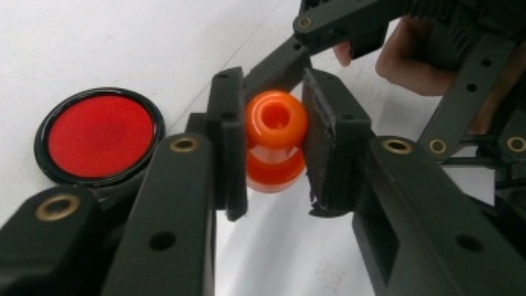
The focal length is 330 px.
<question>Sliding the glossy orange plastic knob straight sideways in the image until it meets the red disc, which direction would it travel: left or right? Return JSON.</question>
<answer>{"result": "left"}</answer>
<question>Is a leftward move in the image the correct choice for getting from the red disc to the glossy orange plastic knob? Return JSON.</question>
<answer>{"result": "no"}</answer>
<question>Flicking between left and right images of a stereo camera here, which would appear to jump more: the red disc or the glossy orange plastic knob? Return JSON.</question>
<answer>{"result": "the glossy orange plastic knob"}</answer>
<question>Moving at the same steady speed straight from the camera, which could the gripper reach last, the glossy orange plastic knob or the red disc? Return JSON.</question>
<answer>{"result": "the red disc"}</answer>
